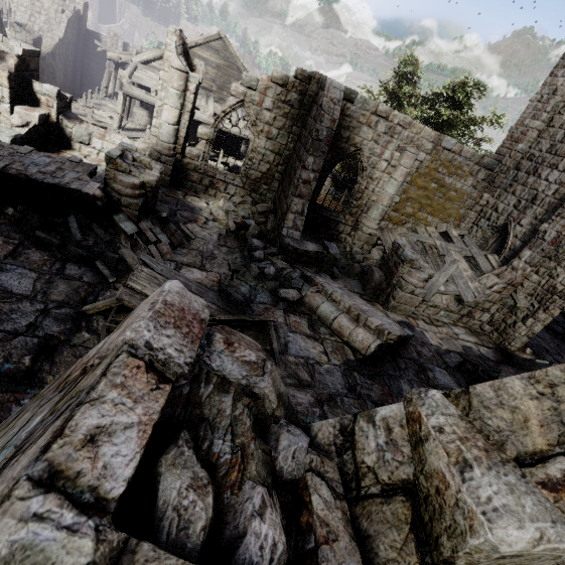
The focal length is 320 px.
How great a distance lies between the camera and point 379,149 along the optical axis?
14482mm

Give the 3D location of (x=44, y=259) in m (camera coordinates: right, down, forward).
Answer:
(-5.59, -0.55, 7.33)

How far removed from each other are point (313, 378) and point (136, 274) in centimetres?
467

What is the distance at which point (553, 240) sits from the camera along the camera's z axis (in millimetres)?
12315

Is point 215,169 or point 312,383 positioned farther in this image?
point 215,169

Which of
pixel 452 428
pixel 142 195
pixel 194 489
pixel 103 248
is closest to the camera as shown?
pixel 194 489

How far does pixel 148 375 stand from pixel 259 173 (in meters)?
14.2

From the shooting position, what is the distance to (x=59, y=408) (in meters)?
1.06

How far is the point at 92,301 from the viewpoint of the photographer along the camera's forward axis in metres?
6.85

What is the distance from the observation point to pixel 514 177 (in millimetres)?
15278

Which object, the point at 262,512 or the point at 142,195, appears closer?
the point at 262,512

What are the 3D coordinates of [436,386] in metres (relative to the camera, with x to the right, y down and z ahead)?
(4.41, 2.99, 9.46)

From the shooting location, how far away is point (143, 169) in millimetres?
9514

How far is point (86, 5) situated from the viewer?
2785cm

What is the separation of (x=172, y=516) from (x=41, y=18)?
135 ft

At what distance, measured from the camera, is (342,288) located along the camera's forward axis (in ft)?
35.5

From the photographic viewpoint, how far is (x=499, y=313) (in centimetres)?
1371

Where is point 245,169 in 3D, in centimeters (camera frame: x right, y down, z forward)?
(-168, -501, 1428)

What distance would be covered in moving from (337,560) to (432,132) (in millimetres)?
16383

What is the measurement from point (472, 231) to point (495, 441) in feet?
56.9

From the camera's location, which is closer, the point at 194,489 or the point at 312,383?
the point at 194,489

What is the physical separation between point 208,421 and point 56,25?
3723 cm

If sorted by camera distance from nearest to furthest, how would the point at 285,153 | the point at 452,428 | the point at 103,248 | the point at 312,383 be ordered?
1. the point at 452,428
2. the point at 312,383
3. the point at 103,248
4. the point at 285,153
